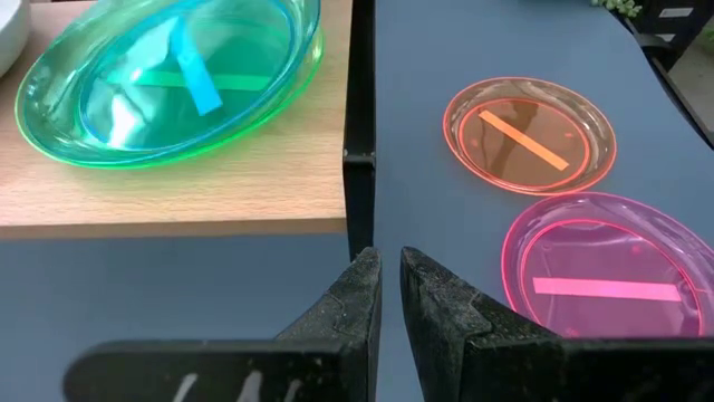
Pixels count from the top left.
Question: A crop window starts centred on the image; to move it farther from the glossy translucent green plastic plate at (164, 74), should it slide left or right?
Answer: right

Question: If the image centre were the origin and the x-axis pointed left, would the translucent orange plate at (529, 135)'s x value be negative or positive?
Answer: negative

